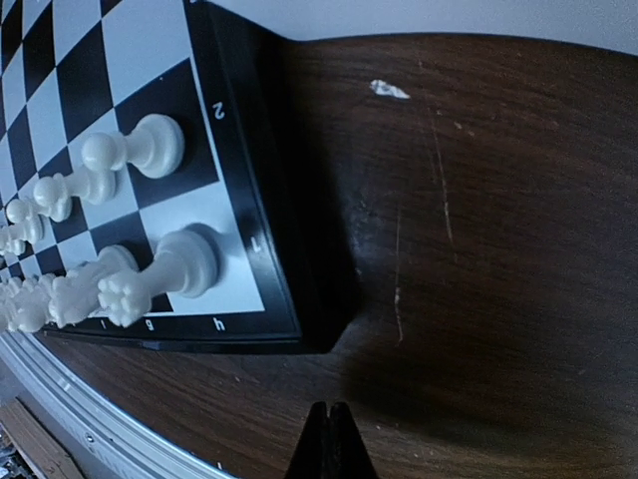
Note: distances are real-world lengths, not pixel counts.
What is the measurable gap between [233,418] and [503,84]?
0.482ft

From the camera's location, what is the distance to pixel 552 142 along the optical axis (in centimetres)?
6.2

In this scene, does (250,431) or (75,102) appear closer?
(75,102)

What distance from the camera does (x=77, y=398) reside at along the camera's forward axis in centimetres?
19.4

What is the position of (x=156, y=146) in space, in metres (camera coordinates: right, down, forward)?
(-0.039, -0.021, 0.070)

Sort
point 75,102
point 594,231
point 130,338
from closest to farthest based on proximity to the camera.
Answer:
point 594,231 < point 75,102 < point 130,338

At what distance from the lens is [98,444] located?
0.695 ft

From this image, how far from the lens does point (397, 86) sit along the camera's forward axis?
0.070 m

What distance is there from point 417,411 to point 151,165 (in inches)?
4.00

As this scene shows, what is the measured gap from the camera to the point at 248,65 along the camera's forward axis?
0.067 meters

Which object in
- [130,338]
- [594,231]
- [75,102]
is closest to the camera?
[594,231]

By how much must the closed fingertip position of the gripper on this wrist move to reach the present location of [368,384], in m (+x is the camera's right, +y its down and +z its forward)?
(0.012, -0.010, 0.003)

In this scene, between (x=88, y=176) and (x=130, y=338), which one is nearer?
(x=88, y=176)

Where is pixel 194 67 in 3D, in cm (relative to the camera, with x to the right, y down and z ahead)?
(-2.9, -3.9, 6.7)

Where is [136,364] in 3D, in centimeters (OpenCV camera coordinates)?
(-9.1, 6.2, 13.9)

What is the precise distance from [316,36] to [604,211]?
0.081 metres

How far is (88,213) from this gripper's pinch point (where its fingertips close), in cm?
10.2

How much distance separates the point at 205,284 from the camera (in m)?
0.078

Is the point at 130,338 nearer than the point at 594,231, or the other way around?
the point at 594,231

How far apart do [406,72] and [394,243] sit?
1.60 inches

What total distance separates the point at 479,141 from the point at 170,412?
6.74 inches

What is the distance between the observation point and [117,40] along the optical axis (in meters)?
0.072

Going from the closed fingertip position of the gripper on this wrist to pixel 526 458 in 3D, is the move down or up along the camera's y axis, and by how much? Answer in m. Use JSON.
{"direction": "down", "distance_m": 0.022}

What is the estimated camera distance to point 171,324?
94mm

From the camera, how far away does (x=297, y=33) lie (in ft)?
0.233

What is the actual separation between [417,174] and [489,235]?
0.073 ft

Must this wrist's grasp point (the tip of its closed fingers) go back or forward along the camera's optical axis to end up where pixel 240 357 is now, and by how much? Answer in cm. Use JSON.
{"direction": "forward", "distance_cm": 1.8}
